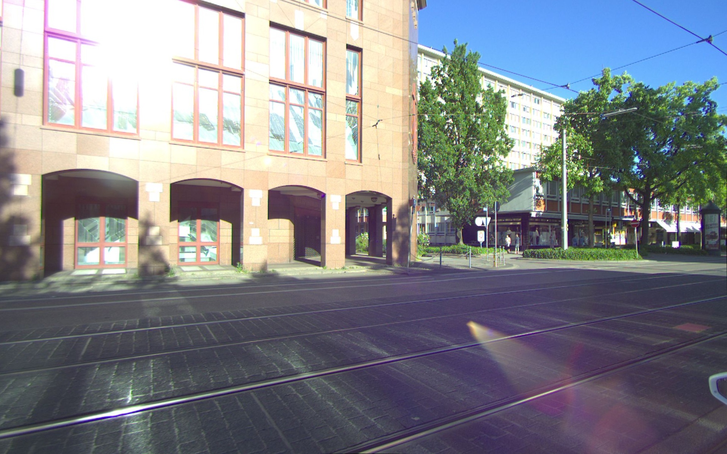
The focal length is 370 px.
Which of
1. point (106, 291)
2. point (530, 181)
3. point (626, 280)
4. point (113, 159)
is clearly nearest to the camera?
point (106, 291)

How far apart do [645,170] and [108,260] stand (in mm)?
45973

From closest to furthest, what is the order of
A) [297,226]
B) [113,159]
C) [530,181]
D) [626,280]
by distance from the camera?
[626,280] → [113,159] → [297,226] → [530,181]

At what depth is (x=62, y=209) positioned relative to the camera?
14.8 metres

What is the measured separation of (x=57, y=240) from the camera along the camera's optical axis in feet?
48.2

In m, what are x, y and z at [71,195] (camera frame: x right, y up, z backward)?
(-11.82, 1.34, -14.94)

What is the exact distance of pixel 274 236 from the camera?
62.6 feet

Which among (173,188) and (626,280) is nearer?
(626,280)

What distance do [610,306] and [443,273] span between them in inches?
297

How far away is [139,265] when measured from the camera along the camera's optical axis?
44.4 ft

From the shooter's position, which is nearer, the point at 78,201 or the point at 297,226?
the point at 78,201

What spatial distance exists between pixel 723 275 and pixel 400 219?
1261 cm

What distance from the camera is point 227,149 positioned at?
15.0 m

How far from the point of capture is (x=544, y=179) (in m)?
37.5

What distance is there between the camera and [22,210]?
1190cm

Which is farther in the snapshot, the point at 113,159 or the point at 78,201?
the point at 78,201

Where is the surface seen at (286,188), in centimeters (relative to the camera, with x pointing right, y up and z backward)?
(-415, 204, -1935)

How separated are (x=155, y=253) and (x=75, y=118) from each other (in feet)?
16.7

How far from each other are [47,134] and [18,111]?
96 centimetres

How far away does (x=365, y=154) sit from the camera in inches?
721

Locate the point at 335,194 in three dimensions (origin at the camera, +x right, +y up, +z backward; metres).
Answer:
(-1.43, 1.61, -17.51)

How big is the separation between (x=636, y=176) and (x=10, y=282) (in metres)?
47.0

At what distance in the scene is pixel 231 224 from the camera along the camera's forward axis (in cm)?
1805
